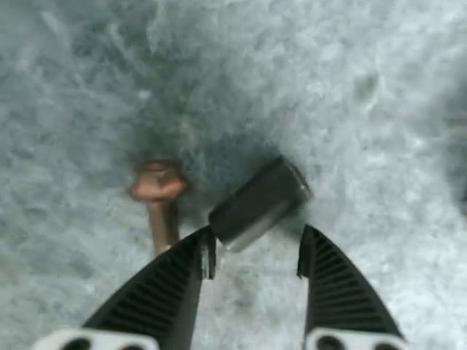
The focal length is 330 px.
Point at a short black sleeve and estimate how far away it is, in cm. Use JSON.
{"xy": [258, 202], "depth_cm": 11.2}
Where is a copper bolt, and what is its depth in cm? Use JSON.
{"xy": [159, 196], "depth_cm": 12.0}
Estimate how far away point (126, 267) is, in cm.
13.1
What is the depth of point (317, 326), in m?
0.081
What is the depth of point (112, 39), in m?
0.109
